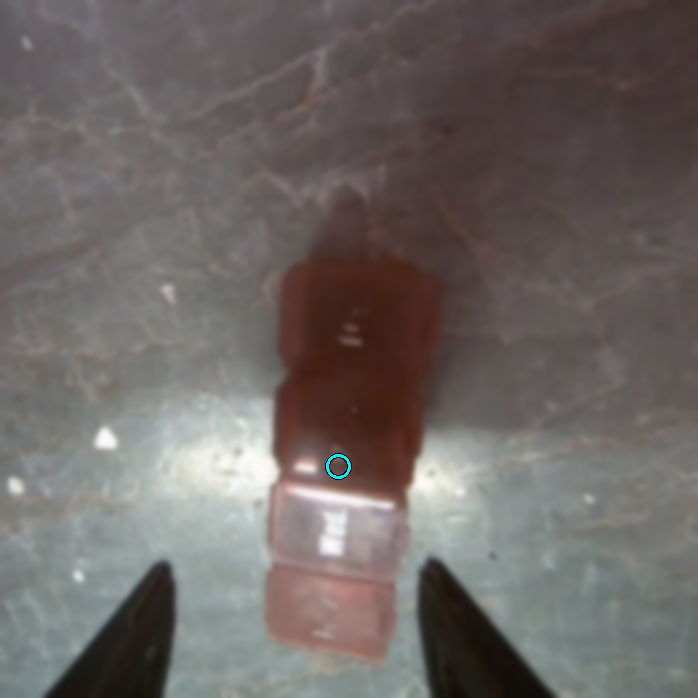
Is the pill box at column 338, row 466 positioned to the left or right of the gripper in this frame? right
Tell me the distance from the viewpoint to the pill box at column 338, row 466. 0.113 m
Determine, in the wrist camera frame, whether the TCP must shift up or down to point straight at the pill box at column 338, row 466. up
